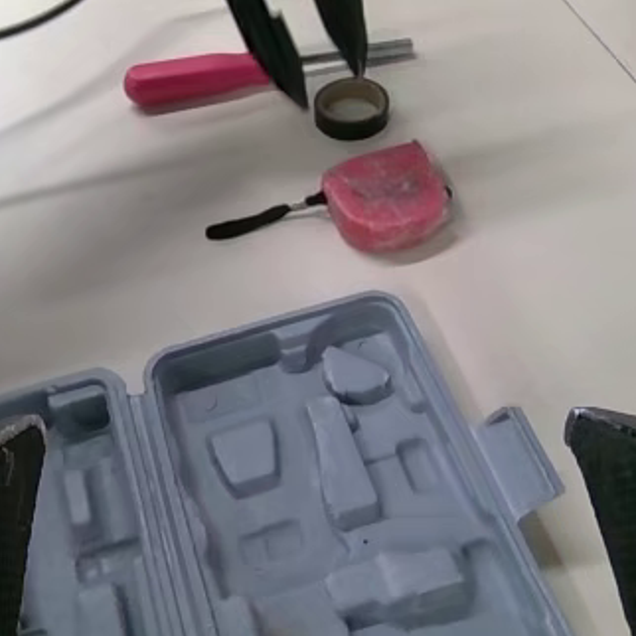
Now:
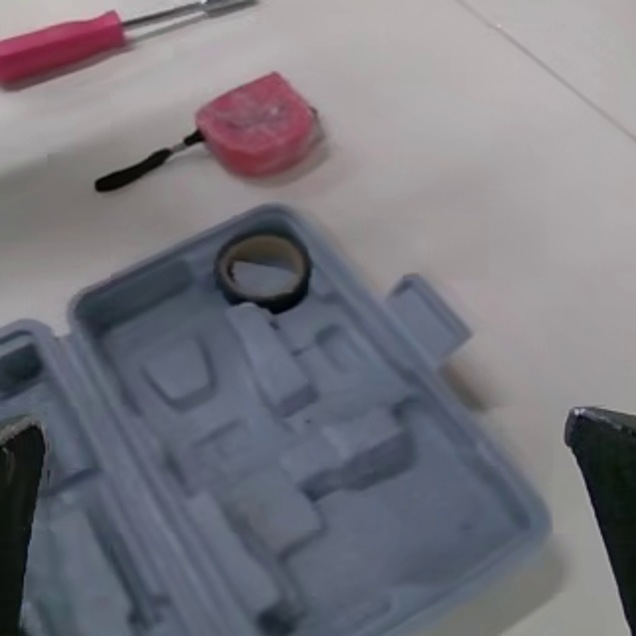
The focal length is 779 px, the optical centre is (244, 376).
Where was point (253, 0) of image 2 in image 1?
[412, 54]
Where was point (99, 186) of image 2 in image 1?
[210, 233]
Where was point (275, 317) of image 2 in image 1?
[357, 417]
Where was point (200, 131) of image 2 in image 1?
[324, 193]
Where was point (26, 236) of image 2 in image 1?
[127, 273]
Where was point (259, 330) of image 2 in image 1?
[336, 430]
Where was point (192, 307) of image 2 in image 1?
[273, 386]
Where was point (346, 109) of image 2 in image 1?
[486, 192]
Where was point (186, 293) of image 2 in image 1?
[271, 369]
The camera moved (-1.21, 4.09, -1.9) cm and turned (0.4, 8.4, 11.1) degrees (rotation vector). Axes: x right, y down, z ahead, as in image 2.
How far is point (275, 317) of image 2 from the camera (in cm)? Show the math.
Match in image 1: (357, 417)
Lens distortion: small
Without the rotation = (357, 417) rotated by (-0.4, -8.4, -11.1) degrees = (249, 411)
Shift in y = 411 - 317 = 94 px
Pixels from centre = 411 - 376 = 35 px
Depth = (focal length * move down - pixels from centre * move ahead) / shift = (779 * 4.09 - 35 * (-1.9)) / 94 = (3186.11 - (-66.5)) / 94 = 3252.61 / 94 = 34.6 cm
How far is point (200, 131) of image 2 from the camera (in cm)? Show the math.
Match in image 1: (324, 193)
Lens distortion: small
Without the rotation = (324, 193) rotated by (-0.4, -8.4, -11.1) degrees = (174, 198)
Shift in y = 198 - 131 = 67 px
Pixels from centre = 198 - 376 = -178 px
Depth = (focal length * move down - pixels from centre * move ahead) / shift = (779 * 4.09 - (-178) * (-1.9)) / 67 = (3186.11 - 338.2) / 67 = 2847.91 / 67 = 42.5 cm
